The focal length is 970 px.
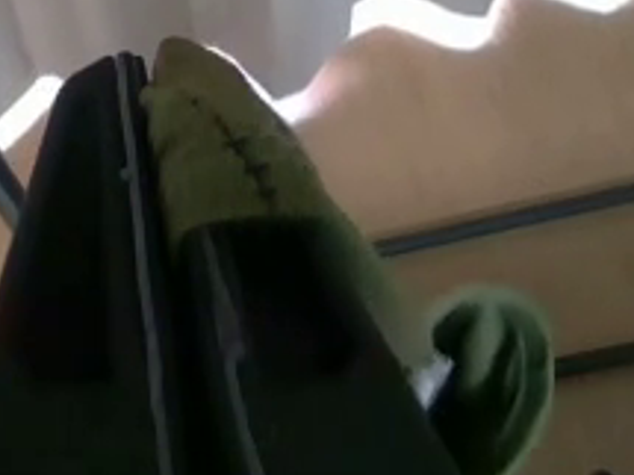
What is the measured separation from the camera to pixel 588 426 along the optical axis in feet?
3.497

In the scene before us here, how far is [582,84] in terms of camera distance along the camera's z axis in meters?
1.227

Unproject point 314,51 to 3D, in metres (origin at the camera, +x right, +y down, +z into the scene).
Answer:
(-0.008, -0.223, 1.177)

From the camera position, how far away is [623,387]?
108.0cm

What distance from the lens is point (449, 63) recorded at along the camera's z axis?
48.82 inches

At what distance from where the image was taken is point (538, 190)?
1.174m

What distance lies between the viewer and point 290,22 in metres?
1.095

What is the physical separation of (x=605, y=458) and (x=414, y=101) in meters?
0.437

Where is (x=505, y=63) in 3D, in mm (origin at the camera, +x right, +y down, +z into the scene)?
(216, -212, 1239)

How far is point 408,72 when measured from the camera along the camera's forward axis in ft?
4.058

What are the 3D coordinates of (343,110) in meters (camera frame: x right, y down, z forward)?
(0.026, -0.156, 1.216)

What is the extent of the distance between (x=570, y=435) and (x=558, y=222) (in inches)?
8.98

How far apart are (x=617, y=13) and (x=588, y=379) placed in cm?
45.7

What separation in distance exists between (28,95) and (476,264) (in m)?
0.570

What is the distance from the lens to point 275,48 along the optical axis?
3.703 feet

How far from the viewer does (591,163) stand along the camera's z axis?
1.187 meters
